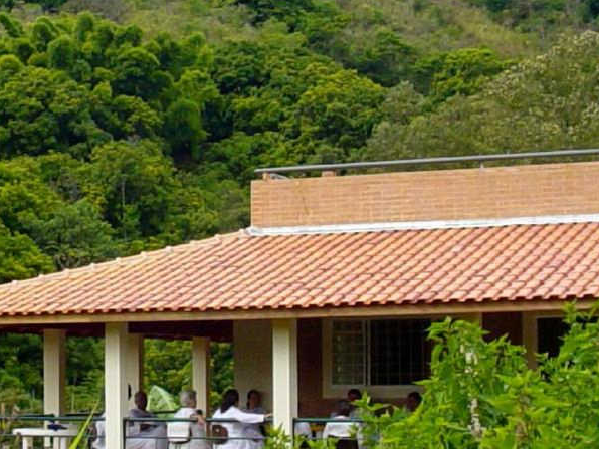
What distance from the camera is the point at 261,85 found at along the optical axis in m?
45.2

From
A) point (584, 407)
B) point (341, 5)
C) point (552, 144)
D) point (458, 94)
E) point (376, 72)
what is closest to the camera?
point (584, 407)

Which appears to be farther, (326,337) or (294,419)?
(326,337)

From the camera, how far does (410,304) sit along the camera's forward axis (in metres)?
13.1

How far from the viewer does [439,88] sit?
137 ft

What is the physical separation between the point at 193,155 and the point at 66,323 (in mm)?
27226

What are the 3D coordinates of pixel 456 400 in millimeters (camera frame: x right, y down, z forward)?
(476, 535, 4754)

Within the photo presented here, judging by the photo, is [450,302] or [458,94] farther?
[458,94]

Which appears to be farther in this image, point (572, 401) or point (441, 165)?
point (441, 165)

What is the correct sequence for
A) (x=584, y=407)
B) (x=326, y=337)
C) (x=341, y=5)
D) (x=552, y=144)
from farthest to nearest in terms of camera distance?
1. (x=341, y=5)
2. (x=552, y=144)
3. (x=326, y=337)
4. (x=584, y=407)

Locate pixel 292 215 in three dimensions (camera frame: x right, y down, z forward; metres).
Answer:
(-0.07, -0.10, 16.96)

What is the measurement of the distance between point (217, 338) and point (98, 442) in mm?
4755

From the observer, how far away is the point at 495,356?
4.90 meters

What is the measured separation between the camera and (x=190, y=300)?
13.9 metres

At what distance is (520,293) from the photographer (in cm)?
1296

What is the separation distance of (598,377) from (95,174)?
32492mm

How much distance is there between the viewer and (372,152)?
119ft

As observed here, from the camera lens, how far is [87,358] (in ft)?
99.0

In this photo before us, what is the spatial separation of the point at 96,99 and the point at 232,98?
503 cm

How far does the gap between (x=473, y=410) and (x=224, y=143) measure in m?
37.7

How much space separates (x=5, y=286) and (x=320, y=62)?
30024 millimetres

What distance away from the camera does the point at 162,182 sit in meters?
37.3

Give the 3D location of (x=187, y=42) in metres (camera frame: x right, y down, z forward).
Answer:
(-3.32, -5.39, 45.74)
